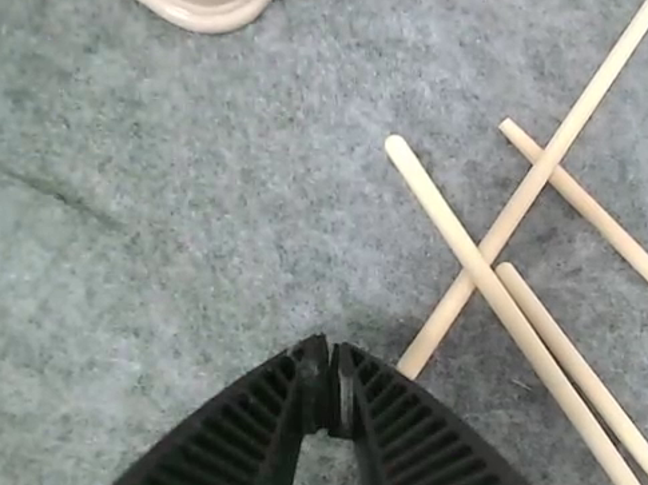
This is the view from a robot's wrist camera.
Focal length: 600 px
Find the depth of the spot at 517,70. In inches, please. Round it.
Answer: 7 in
Please tell me the depth of the spot at 564,68 as seen from the camera. In inches, please. Round it.
Answer: 7 in
distance camera the spot at 504,406
In inches, please. Round it.
Answer: 6 in
Camera distance of the spot at 385,195? In inches, please. Round it.
Answer: 7 in
